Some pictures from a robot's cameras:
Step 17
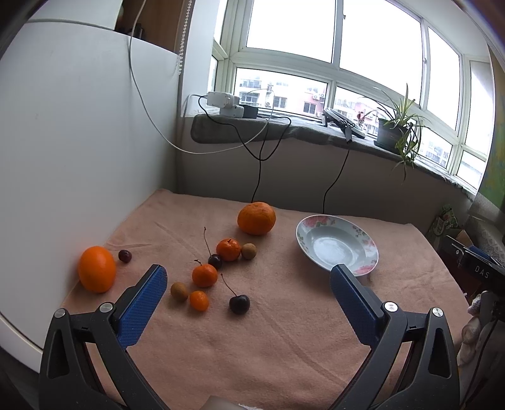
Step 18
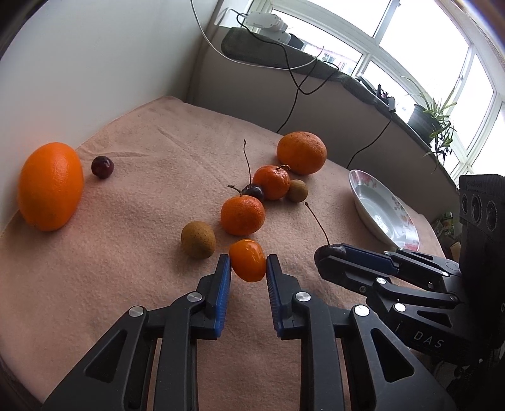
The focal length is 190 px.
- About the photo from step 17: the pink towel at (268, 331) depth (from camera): 0.21 m
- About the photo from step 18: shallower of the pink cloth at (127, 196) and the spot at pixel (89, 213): the spot at pixel (89, 213)
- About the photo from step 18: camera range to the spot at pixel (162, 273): 0.12 m
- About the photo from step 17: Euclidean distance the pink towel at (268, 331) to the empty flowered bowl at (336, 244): 0.24 m
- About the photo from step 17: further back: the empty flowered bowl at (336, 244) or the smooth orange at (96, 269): the empty flowered bowl
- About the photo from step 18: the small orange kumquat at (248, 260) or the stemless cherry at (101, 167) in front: the small orange kumquat
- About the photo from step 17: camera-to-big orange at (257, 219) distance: 0.36 m
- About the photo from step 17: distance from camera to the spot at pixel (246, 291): 0.27 m
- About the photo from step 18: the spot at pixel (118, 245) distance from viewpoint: 0.12 m
